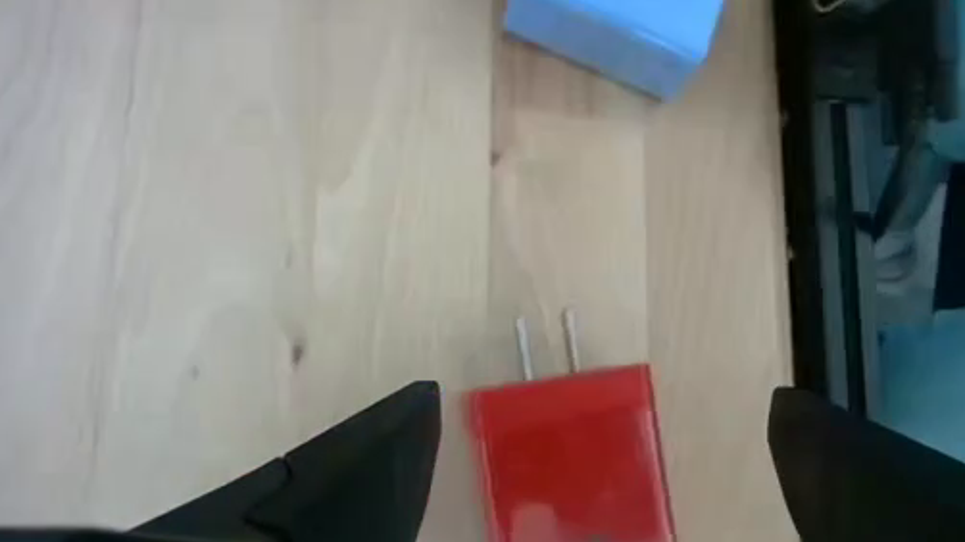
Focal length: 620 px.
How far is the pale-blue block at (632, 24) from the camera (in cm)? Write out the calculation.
True size: about 5.9 cm
Edge pixels: (506, 24), (716, 24)
Size in pixels = 716 - 506 = 210 px
Depth = focal length * true size / size in pixels = 620 * 5.9 / 210 = 17.4 cm
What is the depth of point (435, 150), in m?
0.176
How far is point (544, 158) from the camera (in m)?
0.183
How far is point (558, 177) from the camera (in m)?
0.183
